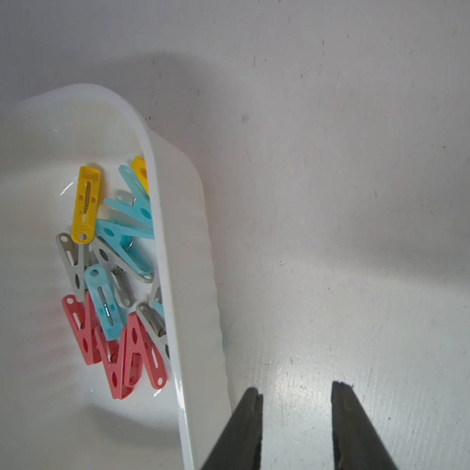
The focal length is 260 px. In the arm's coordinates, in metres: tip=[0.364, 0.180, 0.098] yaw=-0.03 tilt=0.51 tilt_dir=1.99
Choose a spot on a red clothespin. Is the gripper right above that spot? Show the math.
Red clothespin: at (80, 312)
Going straight down, the gripper lands at: (304, 321)
Error right in the image ≈ -0.178 m
Error up in the image ≈ -0.005 m, ignoring height (the point only appears above the landing spot because of the viewpoint)
Image right, in the arm's axes = (cos(yaw), sin(yaw)) = (cos(-0.03), sin(-0.03)) = (1.000, -0.030)
Image up, in the arm's axes = (-sin(yaw), cos(yaw)) = (0.030, 1.000)
Move = error right × image right + error up × image up = -0.178 × (1.000, -0.030) + (-0.005) × (0.030, 1.000) = (-0.178, 0.000) m
Target = tip + move = (0.364, 0.180) + (-0.178, 0.000) = (0.186, 0.180) m
Distance to move = √((-0.178)² + 0.000²) = 0.178 m
Lined up (within 0.02 m)? 0.178 ≥ 0.02, so no
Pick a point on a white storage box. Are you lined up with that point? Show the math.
White storage box: at (46, 418)
Going straight down, the gripper lands at: (304, 321)
Error right in the image ≈ -0.185 m
Error up in the image ≈ -0.074 m
Image right, in the arm's axes = (cos(yaw), sin(yaw)) = (cos(-0.03), sin(-0.03)) = (1.000, -0.030)
Image up, in the arm's axes = (-sin(yaw), cos(yaw)) = (0.030, 1.000)
Move = error right × image right + error up × image up = -0.185 × (1.000, -0.030) + (-0.074) × (0.030, 1.000) = (-0.187, -0.068) m
Target = tip + move = (0.364, 0.180) + (-0.187, -0.068) = (0.177, 0.112) m
Distance to move = √((-0.187)² + (-0.068)²) = 0.199 m
Lined up (within 0.02 m)? 0.199 ≥ 0.02, so no
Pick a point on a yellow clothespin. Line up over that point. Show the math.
Yellow clothespin: at (87, 187)
Going straight down, the gripper lands at: (304, 321)
Error right in the image ≈ -0.161 m
Error up in the image ≈ 0.085 m
Image right, in the arm's axes = (cos(yaw), sin(yaw)) = (cos(-0.03), sin(-0.03)) = (1.000, -0.030)
Image up, in the arm's axes = (-sin(yaw), cos(yaw)) = (0.030, 1.000)
Move = error right × image right + error up × image up = -0.161 × (1.000, -0.030) + 0.085 × (0.030, 1.000) = (-0.158, 0.090) m
Target = tip + move = (0.364, 0.180) + (-0.158, 0.090) = (0.206, 0.270) m
Distance to move = √((-0.158)² + 0.090²) = 0.182 m
Lined up to begin with (within 0.02 m)? 0.182 ≥ 0.02, so no
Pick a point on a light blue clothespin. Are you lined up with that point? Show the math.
Light blue clothespin: at (111, 315)
Going straight down, the gripper lands at: (304, 321)
Error right in the image ≈ -0.140 m
Error up in the image ≈ -0.003 m
Image right, in the arm's axes = (cos(yaw), sin(yaw)) = (cos(-0.03), sin(-0.03)) = (1.000, -0.030)
Image up, in the arm's axes = (-sin(yaw), cos(yaw)) = (0.030, 1.000)
Move = error right × image right + error up × image up = -0.140 × (1.000, -0.030) + (-0.003) × (0.030, 1.000) = (-0.140, 0.001) m
Target = tip + move = (0.364, 0.180) + (-0.140, 0.001) = (0.224, 0.181) m
Distance to move = √((-0.140)² + 0.001²) = 0.140 m
Lined up (within 0.02 m)? 0.140 ≥ 0.02, so no
